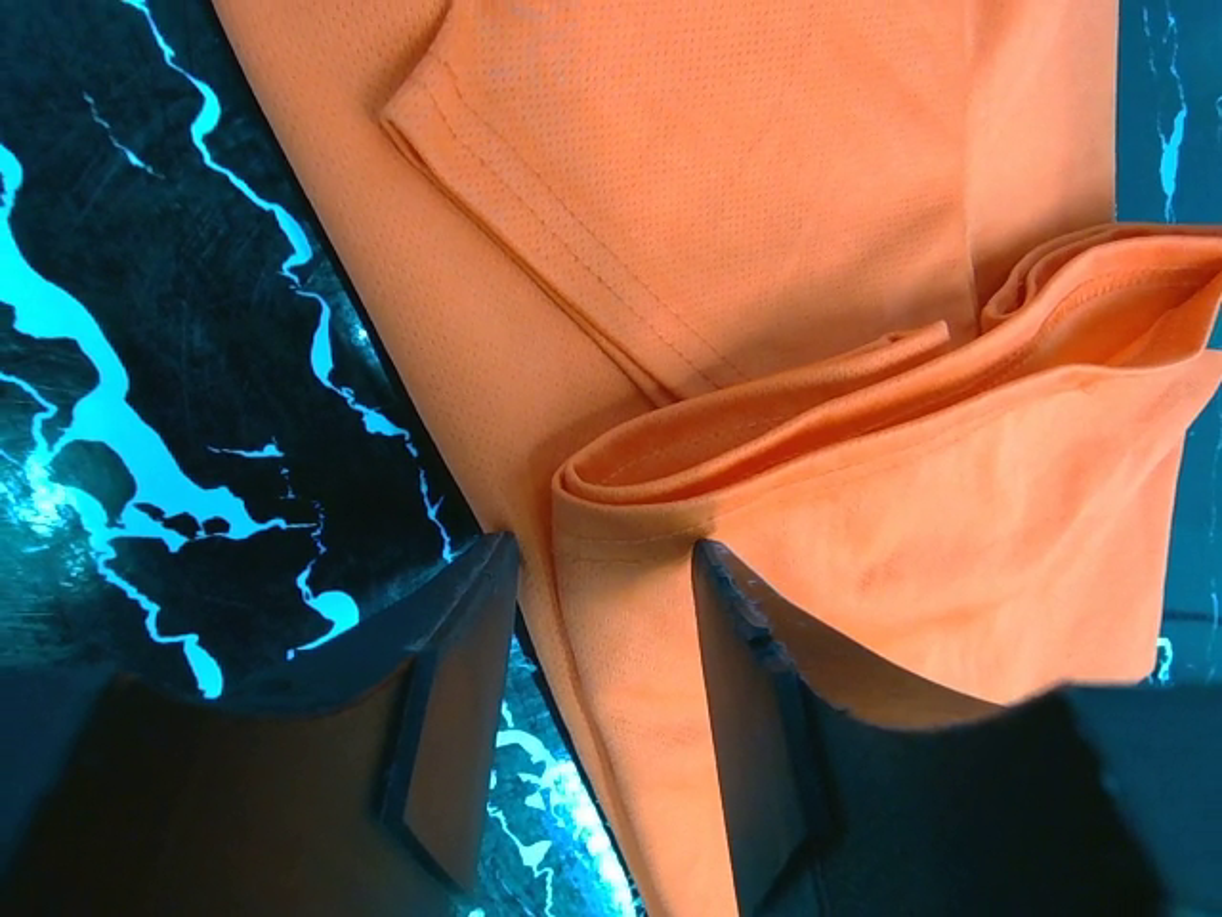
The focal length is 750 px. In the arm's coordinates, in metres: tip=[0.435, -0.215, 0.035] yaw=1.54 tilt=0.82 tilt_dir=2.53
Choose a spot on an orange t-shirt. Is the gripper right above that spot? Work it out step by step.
Orange t-shirt: pixel (680, 256)
Spot straight below the gripper: (595, 556)
Gap right in the image ≈ 0.023 m
Gap up in the image ≈ 0.061 m
Image right, in the arm's axes = (cos(yaw), sin(yaw)) = (cos(1.54), sin(1.54)) = (0.031, 1.000)
Image up, in the arm's axes = (-sin(yaw), cos(yaw)) = (-1.000, 0.031)
Move = gap right · image right + gap up · image up = 0.023 · (0.031, 1.000) + 0.061 · (-1.000, 0.031) = (-0.060, 0.025) m
Goal = tip + move = (0.435, -0.215) + (-0.060, 0.025) = (0.375, -0.190) m
Distance to move = √((-0.060)² + 0.025²) = 0.065 m
Lined up (within 0.02 m)? 0.065 ≥ 0.02, so no
